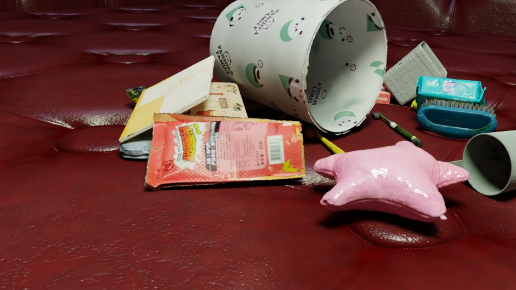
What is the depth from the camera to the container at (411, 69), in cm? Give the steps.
Edges: (390, 92), (437, 57)
True size across the line of sight: about 12.9 cm
Size in the image = sqrt((437 - 390)^2 + (92 - 57)^2) = 59 px
Focal length: about 500 px
Depth = focal length * true size / size in the image = 500 * 12.9 / 59 = 109.3 cm
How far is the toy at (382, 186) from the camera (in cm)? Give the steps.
Edges: (316, 161), (468, 179)
True size across the line of sight: about 18.4 cm
Size in the image = sqrt((468 - 316)^2 + (179 - 161)^2) = 153 px
Depth = focal length * true size / size in the image = 500 * 18.4 / 153 = 60.1 cm
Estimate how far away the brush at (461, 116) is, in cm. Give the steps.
Edges: (416, 115), (497, 124)
True size across the line of sight: about 14.7 cm
Size in the image = sqrt((497 - 416)^2 + (124 - 115)^2) = 81 px
Depth = focal length * true size / size in the image = 500 * 14.7 / 81 = 90.7 cm
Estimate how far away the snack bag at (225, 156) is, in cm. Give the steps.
Edges: (150, 150), (304, 150)
True size across the line of sight: about 21.0 cm
Size in the image = 304 - 150 = 154 px
Depth = focal length * true size / size in the image = 500 * 21.0 / 154 = 68.2 cm
